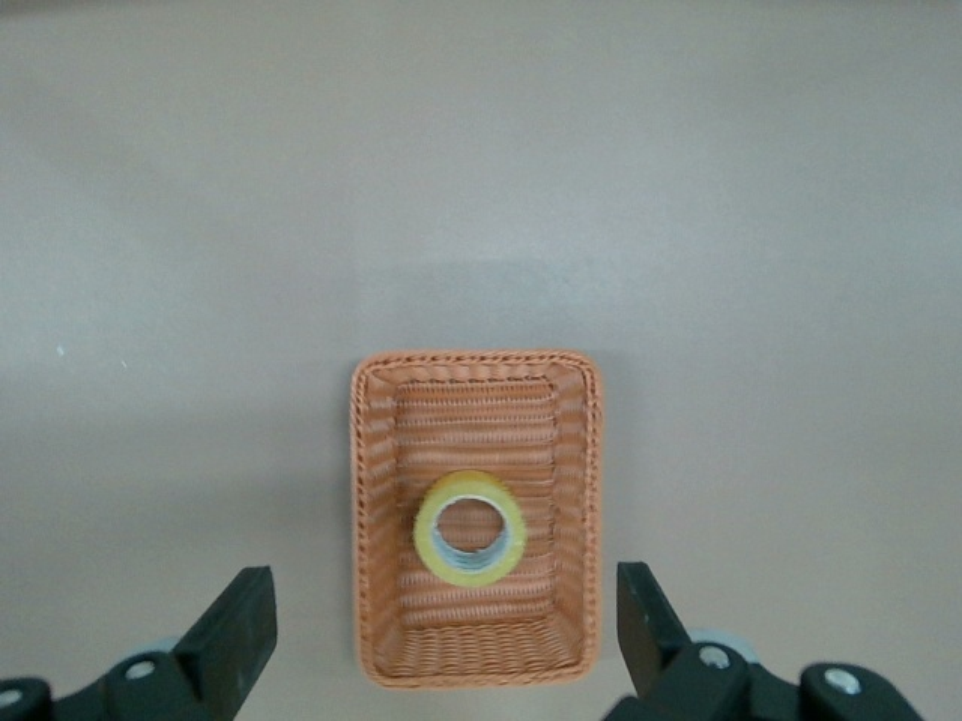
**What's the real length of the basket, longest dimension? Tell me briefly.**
Estimated 33.6 cm.

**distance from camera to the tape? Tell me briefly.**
Roughly 59.8 cm from the viewpoint.

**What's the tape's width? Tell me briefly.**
The tape: about 11.1 cm.

